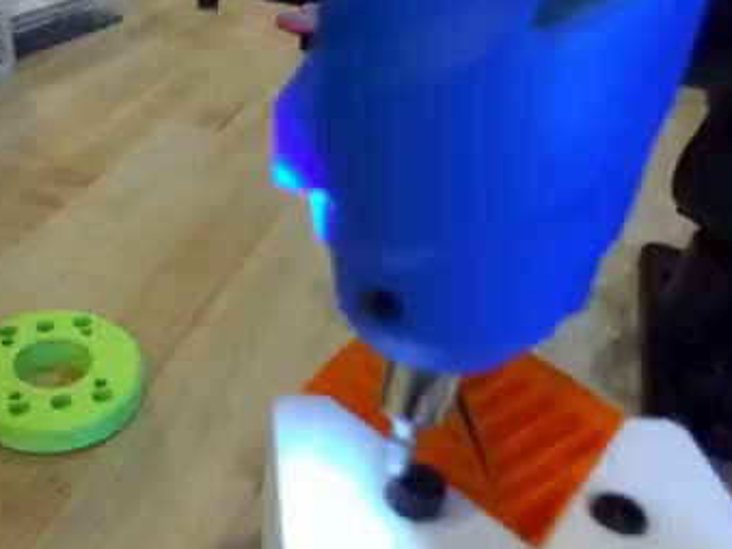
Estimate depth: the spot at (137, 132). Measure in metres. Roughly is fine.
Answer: The distance from the camera to the spot at (137, 132) is 0.63 m.
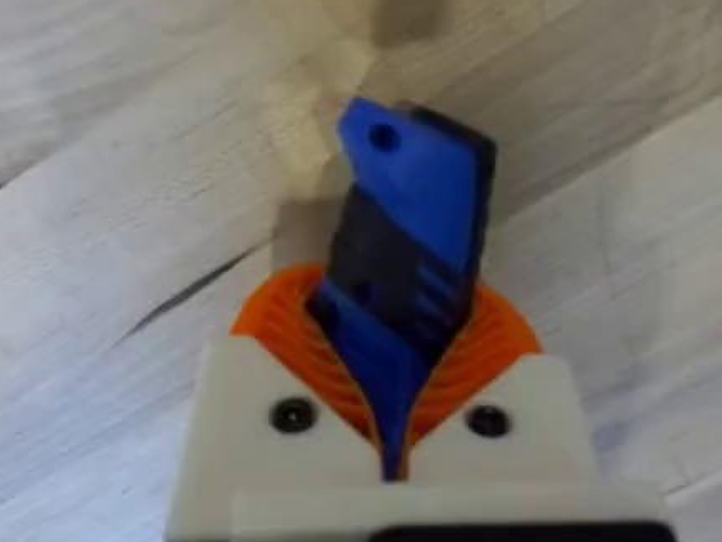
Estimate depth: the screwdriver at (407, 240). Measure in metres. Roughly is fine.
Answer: The distance from the camera to the screwdriver at (407, 240) is 0.17 m.
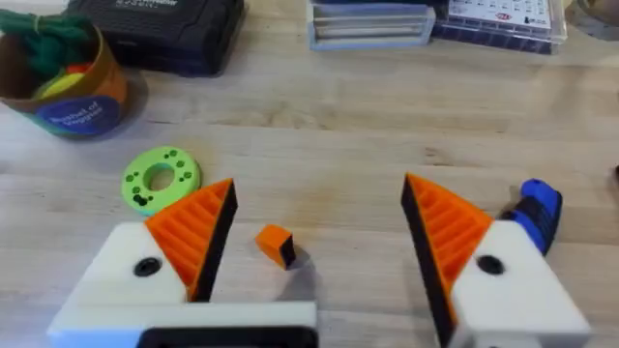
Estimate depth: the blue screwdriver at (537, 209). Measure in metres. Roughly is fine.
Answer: The distance from the camera to the blue screwdriver at (537, 209) is 0.38 m.
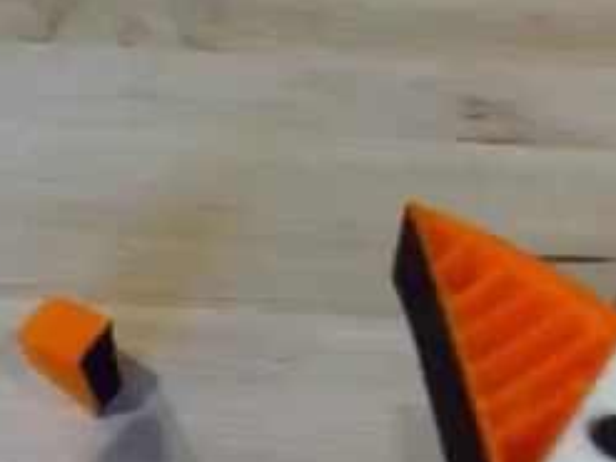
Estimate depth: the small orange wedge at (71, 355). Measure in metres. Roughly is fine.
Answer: The distance from the camera to the small orange wedge at (71, 355) is 0.30 m.
